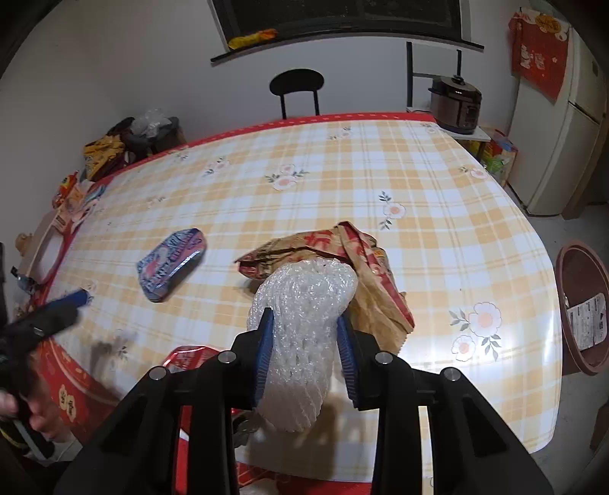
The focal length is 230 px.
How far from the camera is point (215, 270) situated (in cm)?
29.1

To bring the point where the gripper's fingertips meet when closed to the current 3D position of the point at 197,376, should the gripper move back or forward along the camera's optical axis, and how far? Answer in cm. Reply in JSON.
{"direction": "back", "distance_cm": 6.3}

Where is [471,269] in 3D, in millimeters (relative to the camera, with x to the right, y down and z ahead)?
(190, 18, 215)

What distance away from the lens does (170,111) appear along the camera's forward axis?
1.07 m

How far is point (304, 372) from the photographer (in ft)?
0.36

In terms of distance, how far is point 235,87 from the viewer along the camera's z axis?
1.02 meters

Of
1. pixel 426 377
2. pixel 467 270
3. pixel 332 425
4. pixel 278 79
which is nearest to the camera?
pixel 426 377

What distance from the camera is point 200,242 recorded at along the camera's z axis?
297mm

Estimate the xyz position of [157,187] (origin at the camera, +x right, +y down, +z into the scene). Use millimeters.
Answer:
(-352, -160, 472)

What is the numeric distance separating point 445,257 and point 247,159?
39.1 cm

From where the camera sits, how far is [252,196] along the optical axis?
1.186 ft

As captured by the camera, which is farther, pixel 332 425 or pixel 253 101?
pixel 253 101

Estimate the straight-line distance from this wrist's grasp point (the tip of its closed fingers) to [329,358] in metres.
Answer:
0.03

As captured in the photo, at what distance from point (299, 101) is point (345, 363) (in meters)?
1.38

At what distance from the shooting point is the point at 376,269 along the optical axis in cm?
17.8

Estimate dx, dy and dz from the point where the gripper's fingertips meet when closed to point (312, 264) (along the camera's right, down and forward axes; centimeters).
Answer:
(0.5, -3.0, 1.4)

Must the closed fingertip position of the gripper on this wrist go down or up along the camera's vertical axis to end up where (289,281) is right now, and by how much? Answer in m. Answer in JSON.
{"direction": "up", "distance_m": 0.021}

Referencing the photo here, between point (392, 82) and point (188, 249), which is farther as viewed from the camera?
point (392, 82)

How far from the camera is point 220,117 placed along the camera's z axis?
116.0 cm

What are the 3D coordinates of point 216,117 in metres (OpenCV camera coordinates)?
(-0.514, -0.810, 1.156)

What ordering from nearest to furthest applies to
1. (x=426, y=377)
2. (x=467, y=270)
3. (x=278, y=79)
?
(x=426, y=377) → (x=467, y=270) → (x=278, y=79)

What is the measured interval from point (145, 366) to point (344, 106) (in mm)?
1438

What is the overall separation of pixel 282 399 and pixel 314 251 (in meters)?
0.12

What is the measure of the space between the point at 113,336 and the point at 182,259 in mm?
186

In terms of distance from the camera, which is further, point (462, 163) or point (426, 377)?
point (462, 163)

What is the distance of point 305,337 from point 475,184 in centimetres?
32.9

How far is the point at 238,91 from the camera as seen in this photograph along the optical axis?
1043mm
